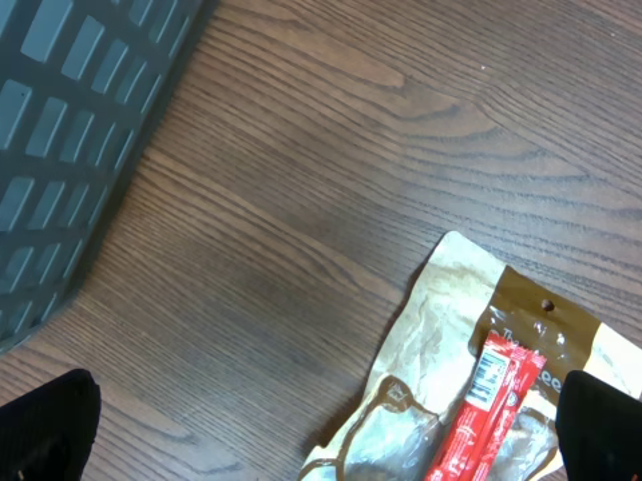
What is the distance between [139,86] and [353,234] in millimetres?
155

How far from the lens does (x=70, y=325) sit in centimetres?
30.9

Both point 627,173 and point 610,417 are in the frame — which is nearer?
point 610,417

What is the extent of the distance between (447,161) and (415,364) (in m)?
0.132

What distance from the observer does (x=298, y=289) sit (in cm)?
29.4

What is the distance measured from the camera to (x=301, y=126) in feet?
0.957

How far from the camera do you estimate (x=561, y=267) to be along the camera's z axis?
0.278 metres

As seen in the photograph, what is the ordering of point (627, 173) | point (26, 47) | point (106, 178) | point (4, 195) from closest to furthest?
point (26, 47) → point (4, 195) → point (106, 178) → point (627, 173)

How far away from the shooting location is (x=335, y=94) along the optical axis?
0.950 feet

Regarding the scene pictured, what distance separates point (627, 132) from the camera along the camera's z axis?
0.897ft

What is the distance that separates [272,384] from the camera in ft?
0.974

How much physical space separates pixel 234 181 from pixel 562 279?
0.739 feet

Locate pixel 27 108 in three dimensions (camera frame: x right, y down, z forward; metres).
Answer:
(-0.111, -0.050, 0.163)

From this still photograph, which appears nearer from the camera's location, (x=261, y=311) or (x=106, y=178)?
(x=106, y=178)

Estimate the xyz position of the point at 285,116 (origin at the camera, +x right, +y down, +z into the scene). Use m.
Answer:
(-0.024, -0.083, 0.293)

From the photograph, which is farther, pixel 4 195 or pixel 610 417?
pixel 4 195

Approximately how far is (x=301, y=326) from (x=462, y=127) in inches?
6.66

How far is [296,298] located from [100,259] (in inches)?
5.57

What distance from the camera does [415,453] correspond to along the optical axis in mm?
273

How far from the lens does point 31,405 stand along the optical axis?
0.245 feet

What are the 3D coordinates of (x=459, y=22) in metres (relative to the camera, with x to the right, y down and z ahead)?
(0.090, -0.143, 0.282)

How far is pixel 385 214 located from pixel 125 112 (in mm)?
167

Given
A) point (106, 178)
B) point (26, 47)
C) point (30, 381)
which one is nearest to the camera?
point (26, 47)
